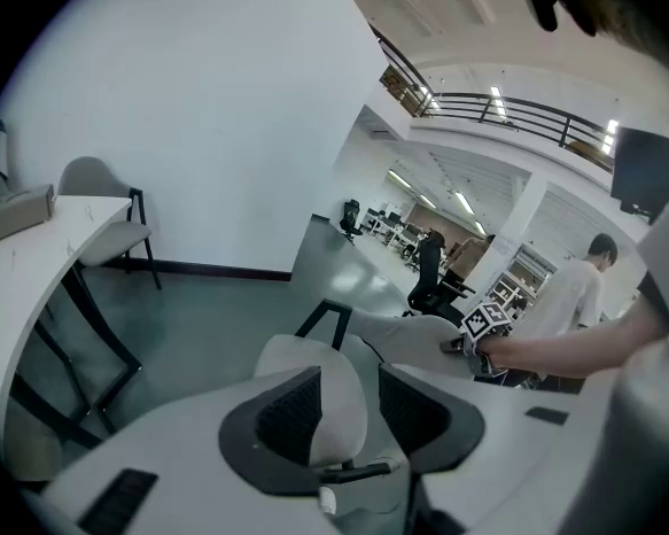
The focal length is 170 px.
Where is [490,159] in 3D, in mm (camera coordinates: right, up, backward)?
(2033, 1514, -1612)

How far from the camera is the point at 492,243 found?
1.57 meters

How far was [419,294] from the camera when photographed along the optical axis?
1545 millimetres

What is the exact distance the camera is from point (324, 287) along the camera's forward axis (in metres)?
1.85

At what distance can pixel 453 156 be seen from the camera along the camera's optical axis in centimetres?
265.1

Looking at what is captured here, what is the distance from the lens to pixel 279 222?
1.32 metres

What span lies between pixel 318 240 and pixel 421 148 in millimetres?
2636

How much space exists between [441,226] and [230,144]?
614.5cm

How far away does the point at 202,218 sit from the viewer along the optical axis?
1.04 m

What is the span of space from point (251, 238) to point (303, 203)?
0.48 meters

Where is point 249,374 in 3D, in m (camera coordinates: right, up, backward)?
(-0.465, -0.562, -0.792)

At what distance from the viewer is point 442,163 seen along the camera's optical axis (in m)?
3.20

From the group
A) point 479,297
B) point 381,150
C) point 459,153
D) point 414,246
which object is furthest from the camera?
point 414,246

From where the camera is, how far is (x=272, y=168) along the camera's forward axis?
1077mm

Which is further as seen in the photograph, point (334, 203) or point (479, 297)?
point (334, 203)

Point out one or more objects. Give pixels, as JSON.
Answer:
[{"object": "seat", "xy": [344, 404]}]

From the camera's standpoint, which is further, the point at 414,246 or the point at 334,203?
the point at 414,246

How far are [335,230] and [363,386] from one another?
3.72 metres
